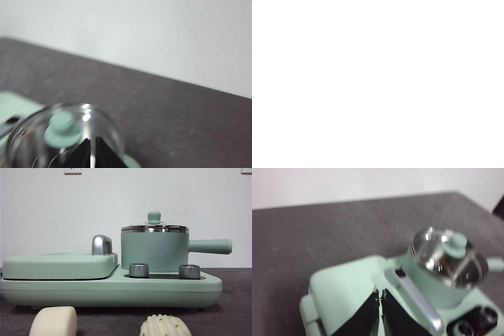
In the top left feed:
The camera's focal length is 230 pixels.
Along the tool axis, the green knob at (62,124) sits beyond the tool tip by 15.1 centimeters.
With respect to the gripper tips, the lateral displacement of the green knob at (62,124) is 3.7 centimeters left.
